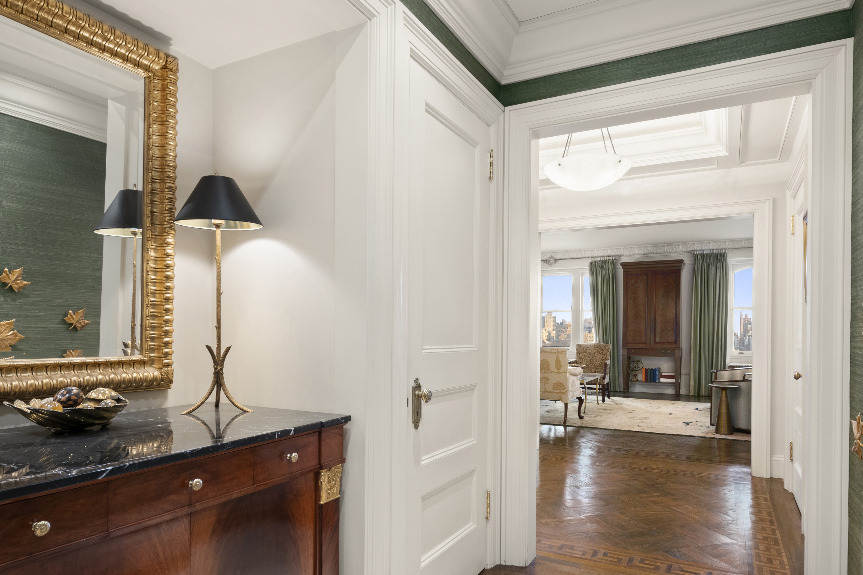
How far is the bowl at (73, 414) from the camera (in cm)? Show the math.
Edge pixels: (3, 404), (127, 401)
True size ~ 35.4 cm
Apparent size = sqrt((127 - 3)**2 + (404 - 401)**2) = 124 px
Focal length ~ 530 px
Depth = focal length * true size / apparent size = 530 * 35.4 / 124 = 151.3 cm
